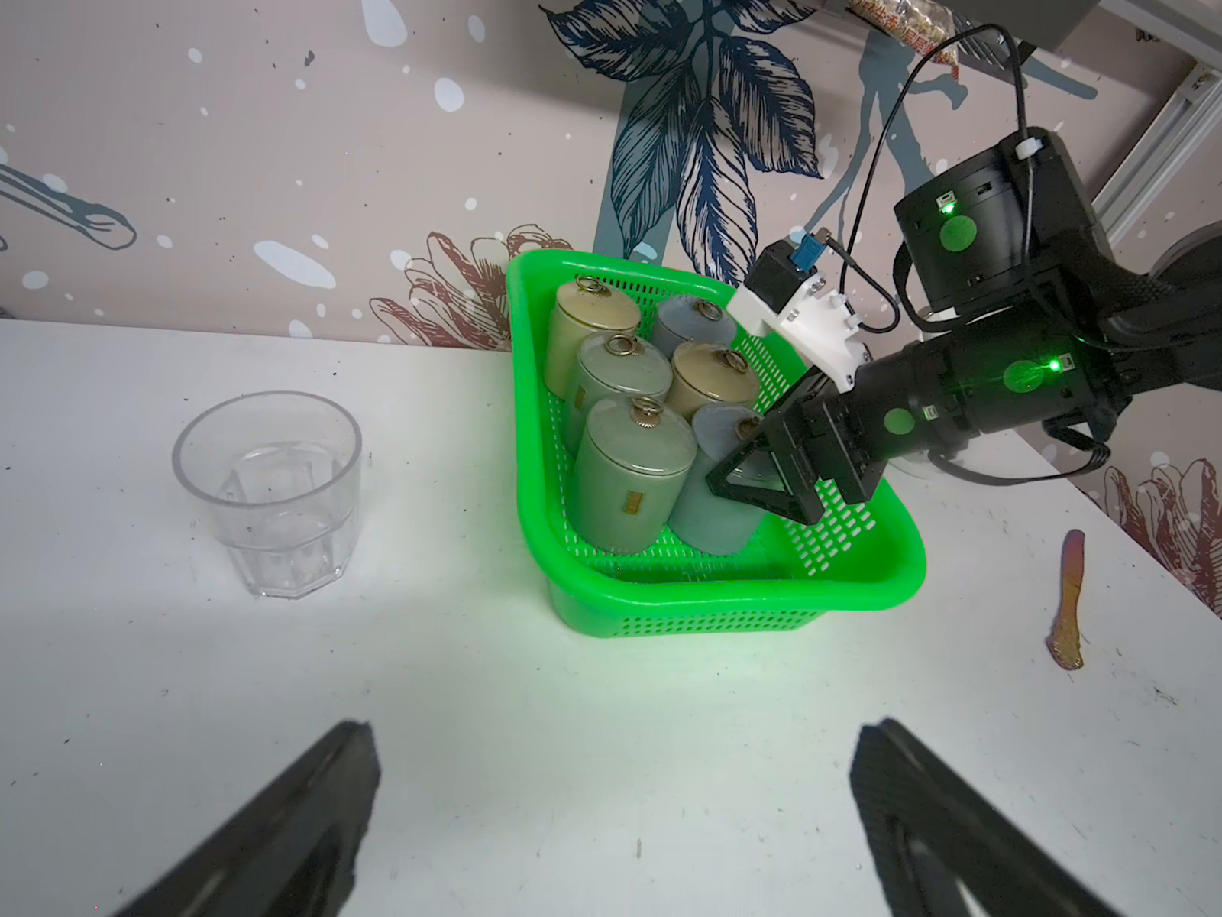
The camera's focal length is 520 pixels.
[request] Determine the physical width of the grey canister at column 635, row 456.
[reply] Around 7.1 cm.
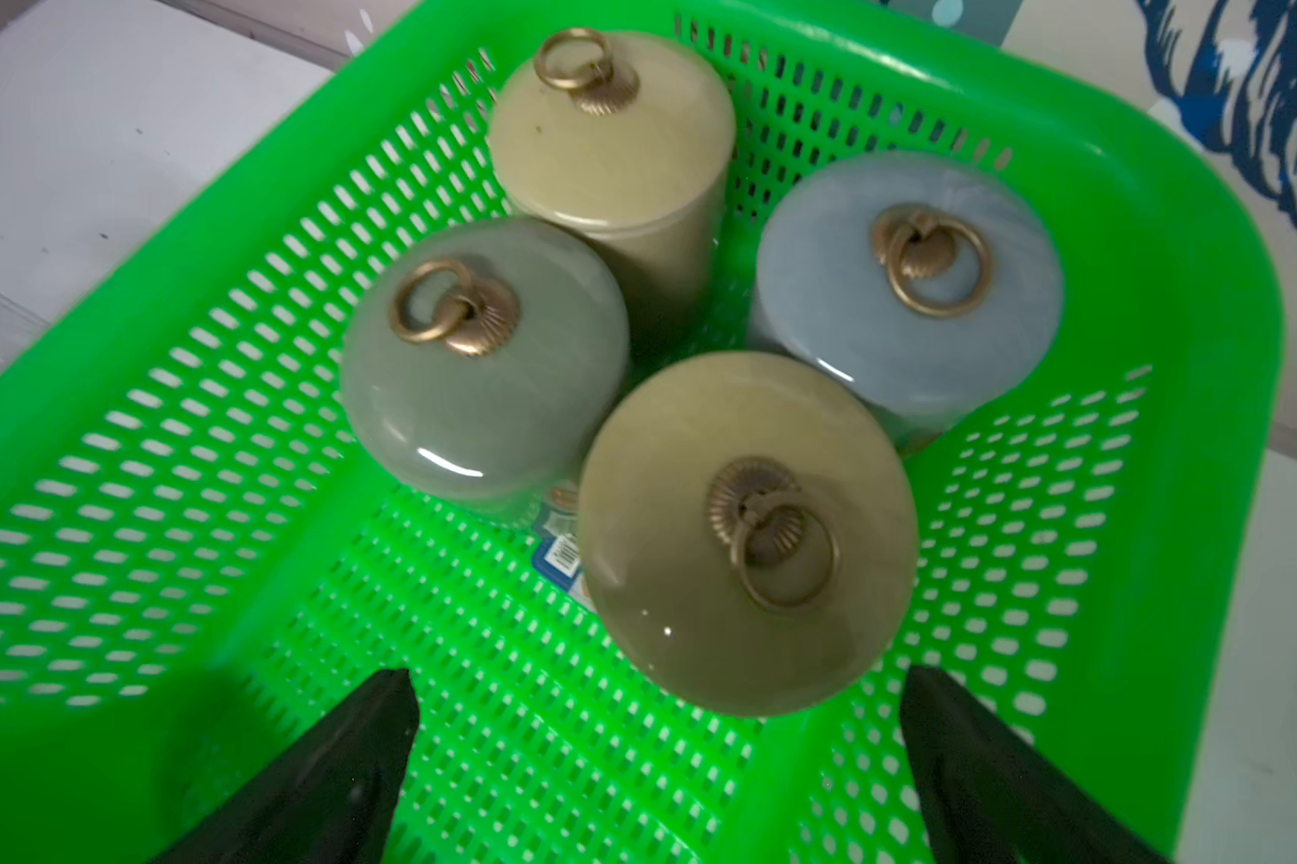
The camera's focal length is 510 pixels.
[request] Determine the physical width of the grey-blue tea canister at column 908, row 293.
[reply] Around 7.8 cm.
